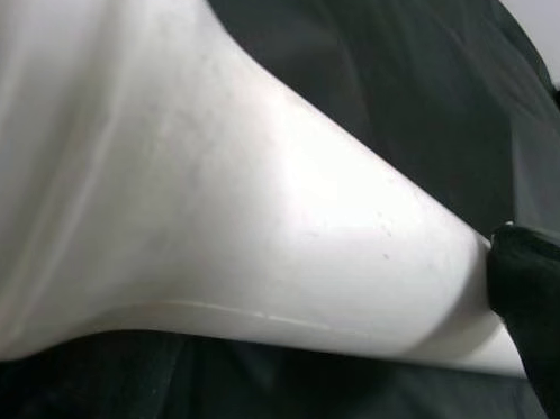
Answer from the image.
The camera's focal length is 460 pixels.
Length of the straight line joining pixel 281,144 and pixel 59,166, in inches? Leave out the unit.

1

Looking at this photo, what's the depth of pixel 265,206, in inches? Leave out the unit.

2

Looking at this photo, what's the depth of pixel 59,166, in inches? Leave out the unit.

2

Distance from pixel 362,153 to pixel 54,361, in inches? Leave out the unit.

2

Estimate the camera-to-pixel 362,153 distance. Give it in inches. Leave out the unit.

3

